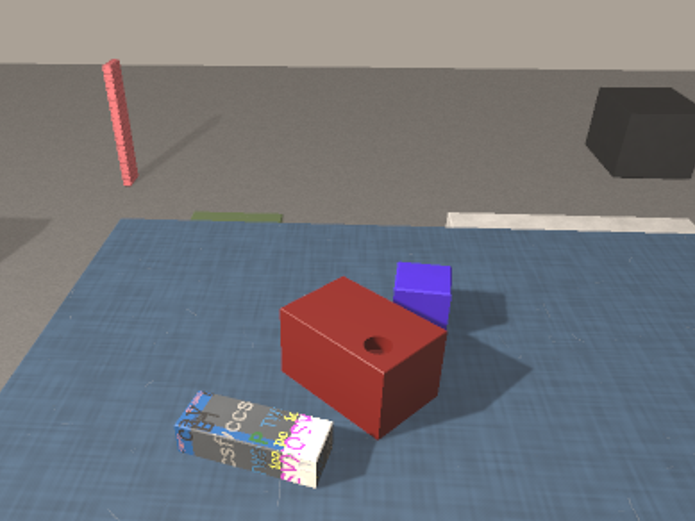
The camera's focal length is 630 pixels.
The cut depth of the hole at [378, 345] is 0.9 cm.
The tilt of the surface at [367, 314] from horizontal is 0 deg.
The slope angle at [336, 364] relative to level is 90 deg.
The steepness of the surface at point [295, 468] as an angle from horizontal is 90 deg.
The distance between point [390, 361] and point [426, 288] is 9.7 cm.
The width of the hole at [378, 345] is 1.6 cm.
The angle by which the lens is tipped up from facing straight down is 60 deg.
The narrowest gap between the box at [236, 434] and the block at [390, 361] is 2.3 cm.
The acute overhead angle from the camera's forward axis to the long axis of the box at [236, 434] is 76 deg.
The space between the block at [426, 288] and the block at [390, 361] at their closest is 2.7 cm.
